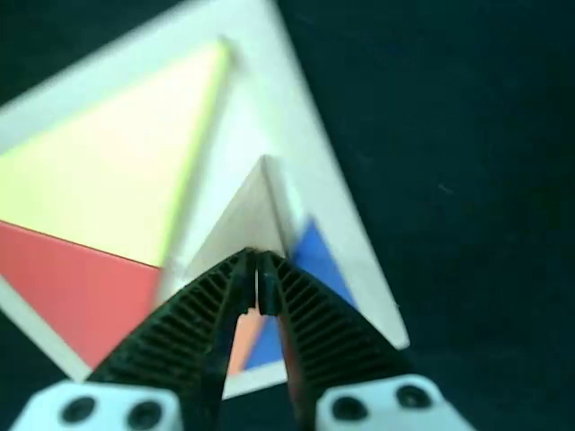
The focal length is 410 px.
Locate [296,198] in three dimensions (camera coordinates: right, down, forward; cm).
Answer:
(0.4, -0.3, 12.5)

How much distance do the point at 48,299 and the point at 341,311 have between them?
10.5 cm

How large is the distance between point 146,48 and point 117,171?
0.120 feet

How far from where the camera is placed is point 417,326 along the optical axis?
14.9cm

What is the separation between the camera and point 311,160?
0.119 meters

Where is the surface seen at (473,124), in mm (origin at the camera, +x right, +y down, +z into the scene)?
(53, -23, 113)

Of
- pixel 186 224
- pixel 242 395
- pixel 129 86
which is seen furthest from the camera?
pixel 242 395

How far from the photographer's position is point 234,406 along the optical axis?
17.1cm

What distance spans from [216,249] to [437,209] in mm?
71

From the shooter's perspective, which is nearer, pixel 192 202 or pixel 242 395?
pixel 192 202

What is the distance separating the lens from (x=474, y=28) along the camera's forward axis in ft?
0.334

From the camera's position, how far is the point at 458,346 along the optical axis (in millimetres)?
153

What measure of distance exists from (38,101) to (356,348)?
10.4cm

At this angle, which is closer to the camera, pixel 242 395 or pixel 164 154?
pixel 164 154

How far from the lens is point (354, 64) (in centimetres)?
10.6

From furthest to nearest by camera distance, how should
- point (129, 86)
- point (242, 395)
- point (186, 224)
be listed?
point (242, 395) > point (186, 224) > point (129, 86)

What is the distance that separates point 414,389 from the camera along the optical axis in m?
0.079

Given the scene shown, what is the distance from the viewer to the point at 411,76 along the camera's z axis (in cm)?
10.7

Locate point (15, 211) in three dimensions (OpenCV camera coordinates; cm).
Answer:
(-8.3, 0.1, 12.7)

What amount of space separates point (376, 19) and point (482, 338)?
11.8 cm

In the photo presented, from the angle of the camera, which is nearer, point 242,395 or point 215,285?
point 215,285

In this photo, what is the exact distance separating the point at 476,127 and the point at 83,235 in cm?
12.2

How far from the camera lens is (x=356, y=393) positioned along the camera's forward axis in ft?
0.251
